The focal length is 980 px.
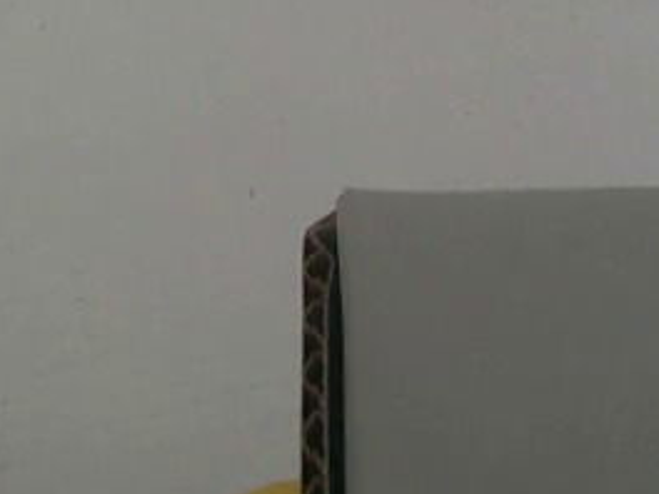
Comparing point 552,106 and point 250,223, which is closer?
point 250,223

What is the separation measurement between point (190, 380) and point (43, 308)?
26 millimetres

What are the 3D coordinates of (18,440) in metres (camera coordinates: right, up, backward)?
(-0.046, -0.028, -0.147)

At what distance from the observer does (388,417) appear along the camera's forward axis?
2.55 inches

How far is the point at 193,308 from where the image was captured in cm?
16.5

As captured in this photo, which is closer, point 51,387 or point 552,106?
point 51,387

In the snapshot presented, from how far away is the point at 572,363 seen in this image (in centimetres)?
6.6

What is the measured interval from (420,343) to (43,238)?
0.101 metres

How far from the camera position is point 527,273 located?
7.5 centimetres

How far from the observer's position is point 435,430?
0.063 metres

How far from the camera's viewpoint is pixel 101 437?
6.00 inches

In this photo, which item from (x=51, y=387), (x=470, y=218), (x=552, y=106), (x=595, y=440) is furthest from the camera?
(x=552, y=106)

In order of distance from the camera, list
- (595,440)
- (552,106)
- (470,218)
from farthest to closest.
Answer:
(552,106)
(470,218)
(595,440)

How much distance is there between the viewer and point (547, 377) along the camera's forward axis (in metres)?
0.065

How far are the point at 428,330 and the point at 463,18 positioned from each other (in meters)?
0.152

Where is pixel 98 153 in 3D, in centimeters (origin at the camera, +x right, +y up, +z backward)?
(-3.9, 1.6, -16.4)

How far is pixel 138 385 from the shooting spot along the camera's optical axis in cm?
15.7

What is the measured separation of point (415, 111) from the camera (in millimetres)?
197

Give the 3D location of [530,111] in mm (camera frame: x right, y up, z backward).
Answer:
(44, 30, -212)

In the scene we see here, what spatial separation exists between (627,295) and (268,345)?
10.4cm

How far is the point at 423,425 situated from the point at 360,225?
0.91 inches
